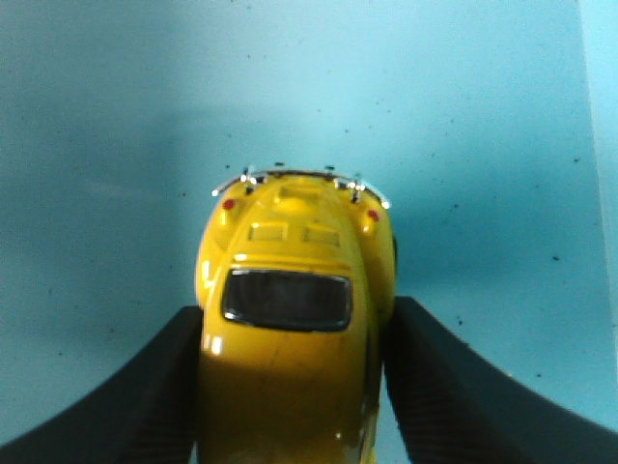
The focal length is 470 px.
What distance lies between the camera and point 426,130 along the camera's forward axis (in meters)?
0.149

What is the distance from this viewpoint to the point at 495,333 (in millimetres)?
144

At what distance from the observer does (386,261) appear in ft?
0.357

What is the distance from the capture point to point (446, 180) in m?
0.147

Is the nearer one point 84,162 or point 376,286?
point 376,286

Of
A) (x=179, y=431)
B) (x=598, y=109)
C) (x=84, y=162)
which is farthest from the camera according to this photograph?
(x=84, y=162)

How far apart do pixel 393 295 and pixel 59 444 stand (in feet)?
0.231

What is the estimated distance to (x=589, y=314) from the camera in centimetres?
14.1

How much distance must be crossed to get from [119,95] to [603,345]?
0.171 metres

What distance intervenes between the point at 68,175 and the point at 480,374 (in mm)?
143

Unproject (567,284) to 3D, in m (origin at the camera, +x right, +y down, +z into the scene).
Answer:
(0.077, 0.022, 0.142)

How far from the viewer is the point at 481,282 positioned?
14.5 cm

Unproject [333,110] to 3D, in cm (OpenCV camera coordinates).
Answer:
(0.8, -3.2, 15.2)

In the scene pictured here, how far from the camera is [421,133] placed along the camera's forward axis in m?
0.149

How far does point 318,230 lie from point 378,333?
0.028 m

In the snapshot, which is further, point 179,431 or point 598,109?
point 598,109

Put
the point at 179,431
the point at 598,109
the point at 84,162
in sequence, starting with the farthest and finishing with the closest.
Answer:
the point at 84,162 > the point at 598,109 > the point at 179,431

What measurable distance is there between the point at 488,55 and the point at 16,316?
0.176 metres

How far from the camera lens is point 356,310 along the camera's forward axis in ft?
0.307

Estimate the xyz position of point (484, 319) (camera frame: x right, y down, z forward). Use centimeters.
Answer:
(5.3, 3.3, 14.5)

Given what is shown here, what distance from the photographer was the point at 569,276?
14.2 cm

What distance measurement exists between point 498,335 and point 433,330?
0.186 feet
